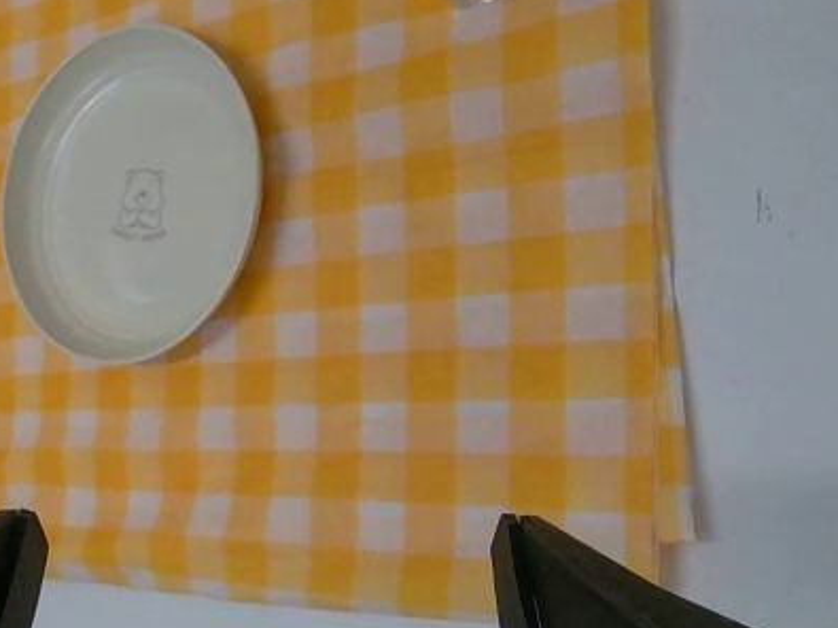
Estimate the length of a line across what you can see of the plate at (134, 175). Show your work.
Physical span ~ 19.8 cm
Edges: (131, 26), (131, 361)
Apparent span = 361 - 26 = 335 px
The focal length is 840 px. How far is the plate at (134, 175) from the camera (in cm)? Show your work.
Depth = focal length * physical span / apparent span = 840 * 19.8 / 335 = 49.6 cm
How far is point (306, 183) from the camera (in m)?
0.45
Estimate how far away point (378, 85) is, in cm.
42.5
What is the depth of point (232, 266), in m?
0.47
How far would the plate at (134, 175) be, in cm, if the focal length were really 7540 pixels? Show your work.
Depth = focal length * physical span / apparent span = 7540 * 19.8 / 335 = 445.6 cm
